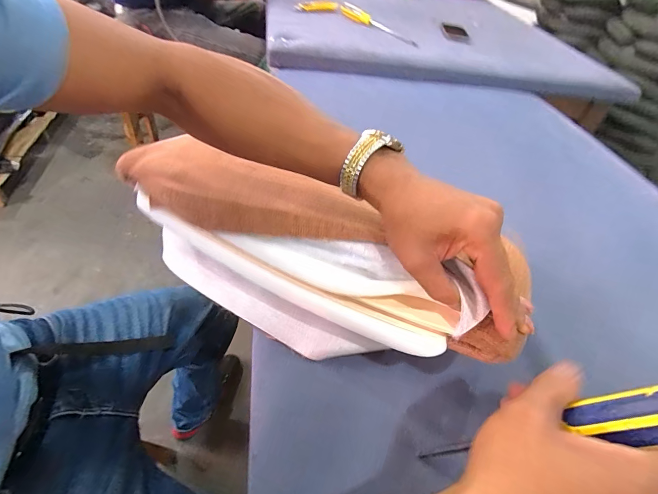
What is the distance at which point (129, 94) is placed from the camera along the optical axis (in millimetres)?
276

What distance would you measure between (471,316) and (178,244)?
0.329m

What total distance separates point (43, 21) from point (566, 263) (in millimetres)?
585

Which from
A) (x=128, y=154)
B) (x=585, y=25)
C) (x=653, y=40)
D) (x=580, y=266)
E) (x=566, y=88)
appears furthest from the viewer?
(x=585, y=25)

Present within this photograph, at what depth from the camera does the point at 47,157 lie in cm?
159.9

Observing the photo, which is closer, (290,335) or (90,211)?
(290,335)

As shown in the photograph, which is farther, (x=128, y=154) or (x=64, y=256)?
(x=64, y=256)

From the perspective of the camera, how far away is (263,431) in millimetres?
302

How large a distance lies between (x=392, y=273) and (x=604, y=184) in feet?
1.889

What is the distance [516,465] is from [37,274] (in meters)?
1.450

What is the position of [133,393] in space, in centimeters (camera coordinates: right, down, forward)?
(-29.5, 22.1, 51.1)

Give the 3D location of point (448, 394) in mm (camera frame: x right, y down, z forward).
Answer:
(114, 140, 322)

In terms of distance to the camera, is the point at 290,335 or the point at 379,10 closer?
the point at 290,335

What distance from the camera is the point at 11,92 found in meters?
0.216

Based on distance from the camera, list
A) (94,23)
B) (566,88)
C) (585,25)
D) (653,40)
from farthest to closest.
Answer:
(585,25), (653,40), (566,88), (94,23)

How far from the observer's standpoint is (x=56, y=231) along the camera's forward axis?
129.7 centimetres

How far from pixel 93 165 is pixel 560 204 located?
75.69 inches

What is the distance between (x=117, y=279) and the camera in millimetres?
1213

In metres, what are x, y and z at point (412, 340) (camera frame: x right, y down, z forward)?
(0.069, 0.078, 0.282)

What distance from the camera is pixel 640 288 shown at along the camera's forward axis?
1.443 ft

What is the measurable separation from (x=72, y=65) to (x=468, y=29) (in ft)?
4.260

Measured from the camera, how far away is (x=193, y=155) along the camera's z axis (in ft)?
1.286

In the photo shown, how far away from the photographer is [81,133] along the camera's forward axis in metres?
1.825
